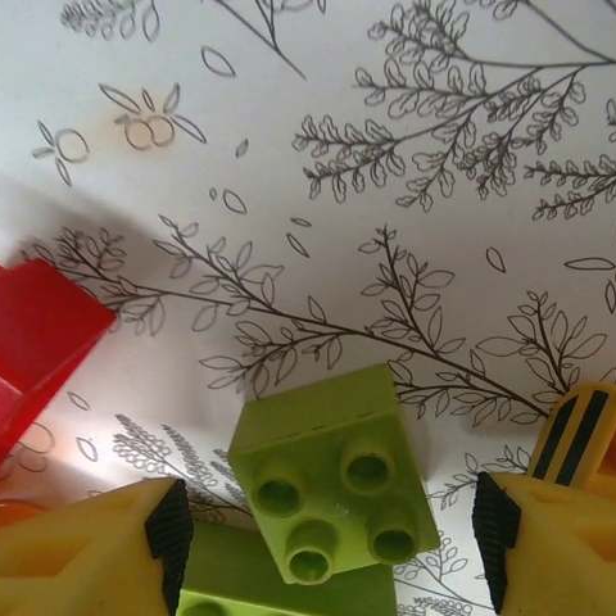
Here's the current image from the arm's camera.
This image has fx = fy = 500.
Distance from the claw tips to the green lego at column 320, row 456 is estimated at 0.011 meters.
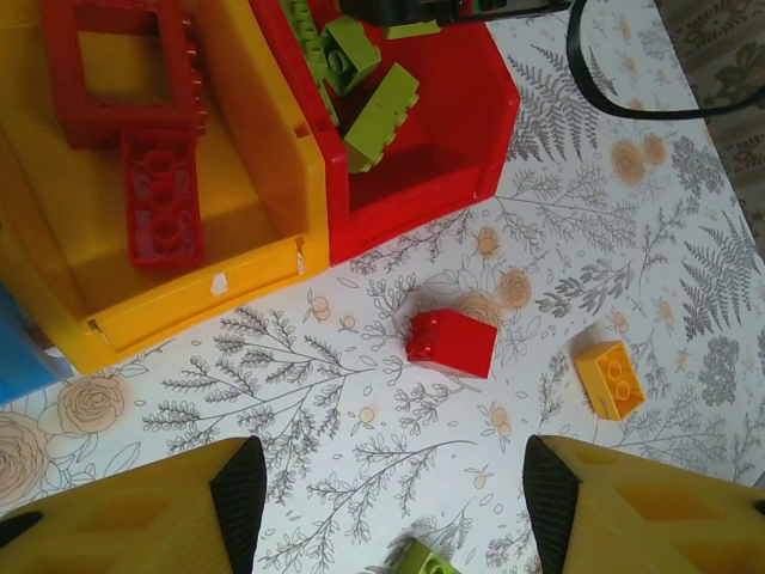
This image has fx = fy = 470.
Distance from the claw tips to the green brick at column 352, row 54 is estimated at 0.235 meters.
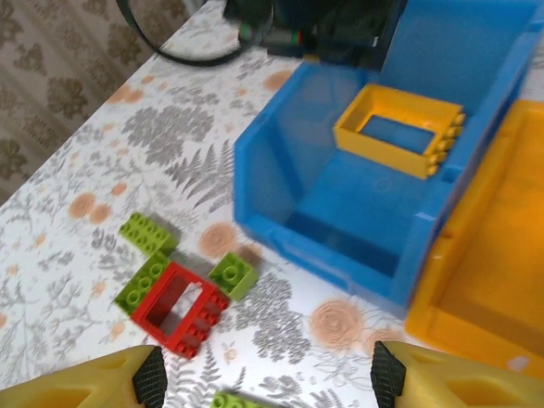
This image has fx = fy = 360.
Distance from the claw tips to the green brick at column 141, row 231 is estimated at 0.322 meters.
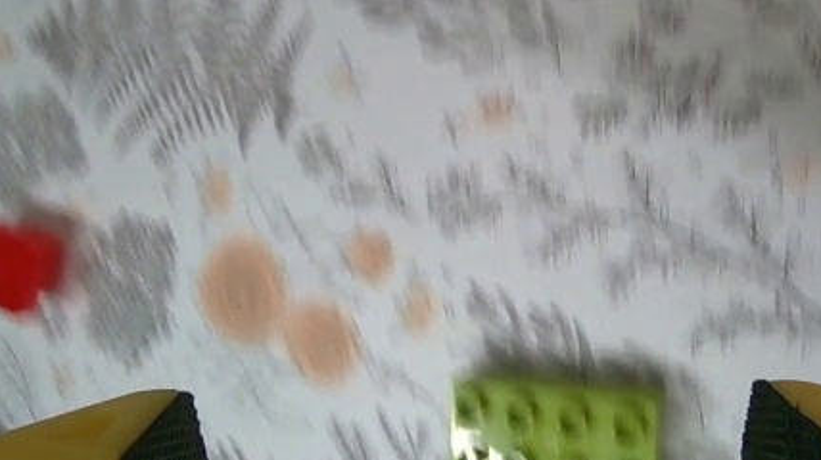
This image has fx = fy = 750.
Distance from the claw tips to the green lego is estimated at 0.142 meters.
